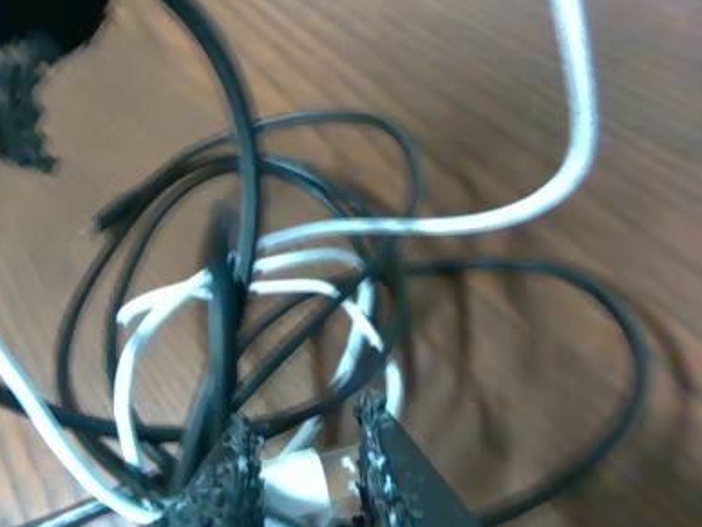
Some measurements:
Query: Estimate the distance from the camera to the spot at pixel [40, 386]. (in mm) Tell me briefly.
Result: 231 millimetres from the camera.
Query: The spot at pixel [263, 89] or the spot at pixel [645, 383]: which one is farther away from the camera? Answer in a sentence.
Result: The spot at pixel [263, 89] is further.
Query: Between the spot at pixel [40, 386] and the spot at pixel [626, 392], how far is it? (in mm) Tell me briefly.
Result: Somewhere around 218 millimetres.
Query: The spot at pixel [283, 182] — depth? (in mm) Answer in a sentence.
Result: It's roughly 259 millimetres from the lens.
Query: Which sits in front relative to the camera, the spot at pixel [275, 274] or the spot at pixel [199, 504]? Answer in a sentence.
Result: It looks like the spot at pixel [199, 504] is nearer.
